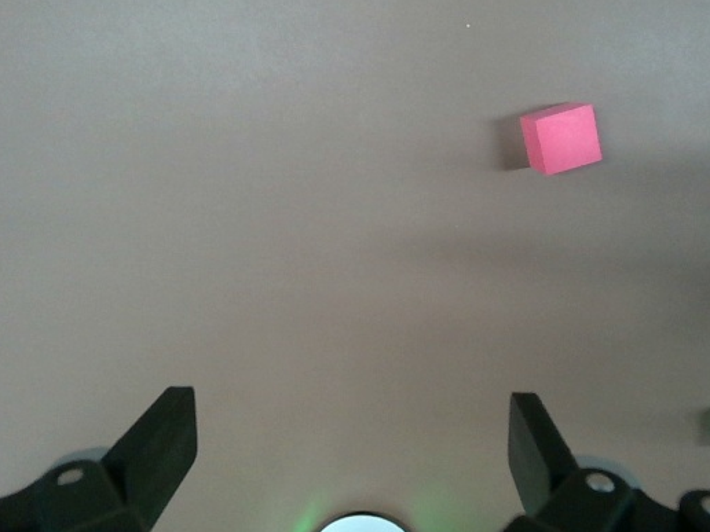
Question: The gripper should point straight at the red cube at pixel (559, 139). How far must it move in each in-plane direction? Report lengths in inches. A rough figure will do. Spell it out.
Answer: right by seven inches, up by four inches

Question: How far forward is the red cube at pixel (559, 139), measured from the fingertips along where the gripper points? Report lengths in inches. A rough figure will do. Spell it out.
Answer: fifteen inches

